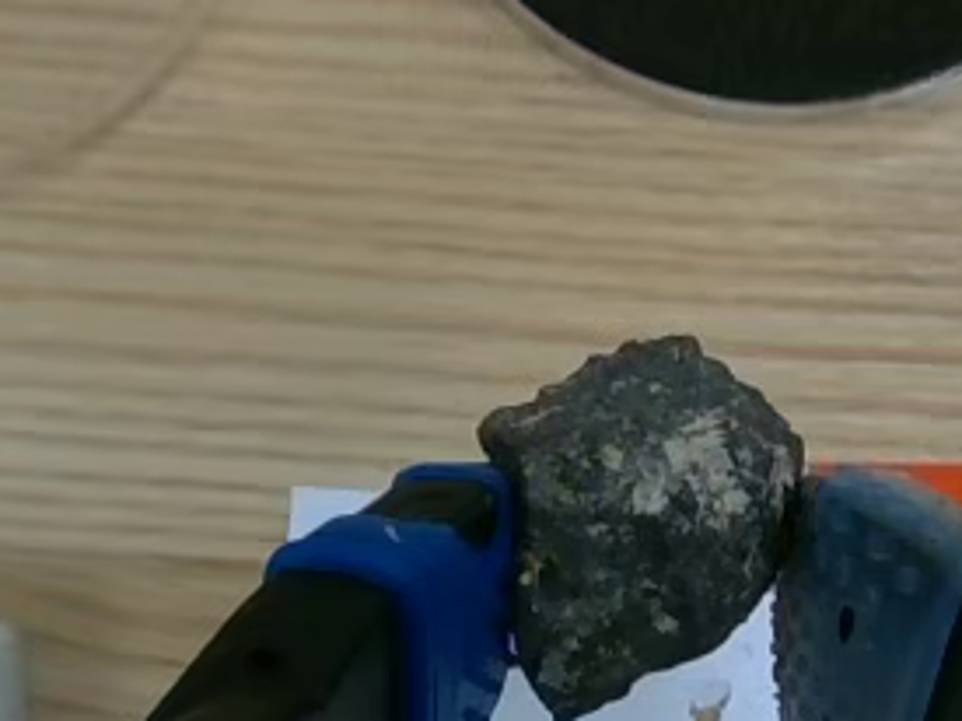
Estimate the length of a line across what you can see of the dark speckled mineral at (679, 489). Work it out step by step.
Actual size: about 2.9 cm
Opposite edges: (518, 573), (791, 432)
Size in pixels = sqrt((791 - 518)^2 + (573 - 432)^2) = 307 px
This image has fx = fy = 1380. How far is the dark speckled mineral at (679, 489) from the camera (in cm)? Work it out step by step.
Depth = focal length * actual size / size in pixels = 1380 * 2.9 / 307 = 13.0 cm
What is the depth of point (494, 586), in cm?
13.2
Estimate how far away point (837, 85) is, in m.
0.15
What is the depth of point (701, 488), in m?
0.12
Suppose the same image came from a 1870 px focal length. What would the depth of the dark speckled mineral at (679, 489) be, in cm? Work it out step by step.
Depth = focal length * actual size / size in pixels = 1870 * 2.9 / 307 = 17.7 cm
